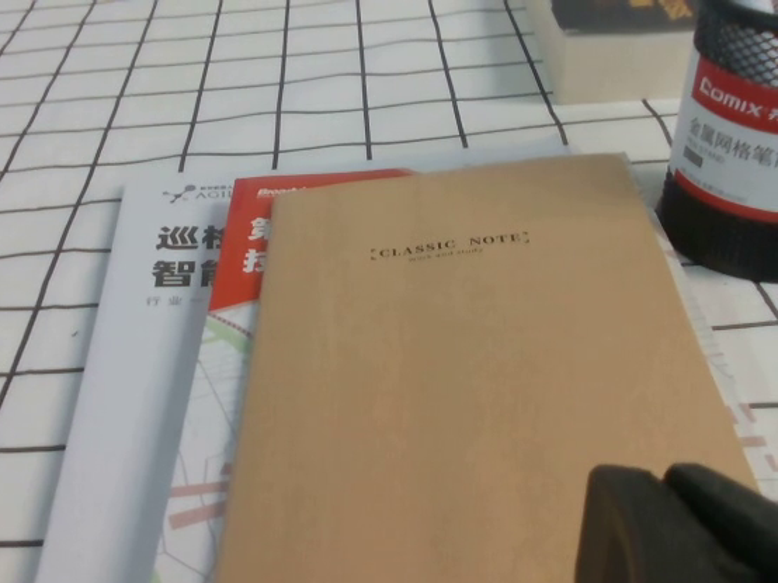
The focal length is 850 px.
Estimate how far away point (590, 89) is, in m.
0.44
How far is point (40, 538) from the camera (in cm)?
28.1
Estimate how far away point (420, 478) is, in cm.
25.2
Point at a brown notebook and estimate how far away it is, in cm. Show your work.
Position in the image: (469, 408)
Edges: (242, 413), (728, 410)
Size in the image = √((728 - 242)² + (413 - 410)²) = 486 px
True size ≈ 15.0 cm
Depth = focal length × true size / size in the image = 850 × 15.0 / 486 = 26.2 cm
